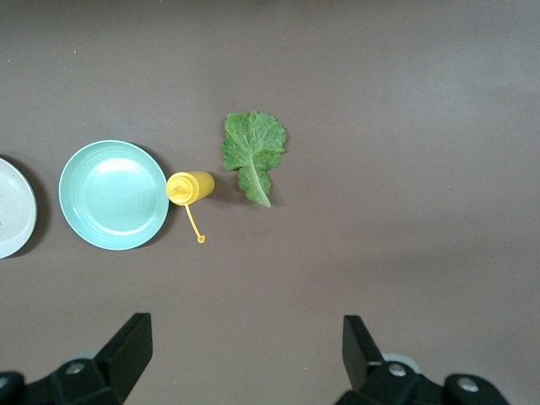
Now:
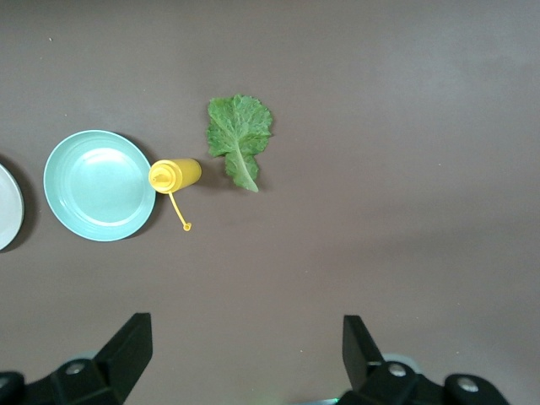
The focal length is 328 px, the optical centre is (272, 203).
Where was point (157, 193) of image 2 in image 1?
[171, 204]
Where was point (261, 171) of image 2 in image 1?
[274, 186]
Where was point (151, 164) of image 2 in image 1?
[167, 175]
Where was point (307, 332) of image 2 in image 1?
[313, 348]
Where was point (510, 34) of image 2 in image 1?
[518, 63]
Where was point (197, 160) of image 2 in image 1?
[211, 173]
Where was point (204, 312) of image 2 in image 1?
[210, 325]
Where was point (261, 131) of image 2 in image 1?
[276, 147]
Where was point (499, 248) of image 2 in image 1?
[506, 271]
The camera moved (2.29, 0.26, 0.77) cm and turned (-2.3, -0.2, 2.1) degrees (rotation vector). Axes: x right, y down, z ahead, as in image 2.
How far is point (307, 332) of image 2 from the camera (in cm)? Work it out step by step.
In image 1: (313, 348)
Lens distortion: small
Without the rotation = (313, 348) rotated by (2.3, 0.2, -2.1) degrees = (318, 331)
Disparity in x = 318 - 307 = 11 px
Pixels from centre = 318 - 272 = 46 px
Depth = (focal length × move right - pixels from centre × move ahead) / disparity = (328 × 2.29 - 46 × 0.77) / 11 = (751.12 - 35.42) / 11 = 715.7 / 11 = 65.1 cm
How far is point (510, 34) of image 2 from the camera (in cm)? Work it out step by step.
In image 1: (518, 63)
Lens distortion: small
Without the rotation = (518, 63) rotated by (2.3, 0.2, -2.1) degrees = (519, 38)
Disparity in x = 519 - 510 = 9 px, too small to triangulate
Depth ≈ 55.4 cm
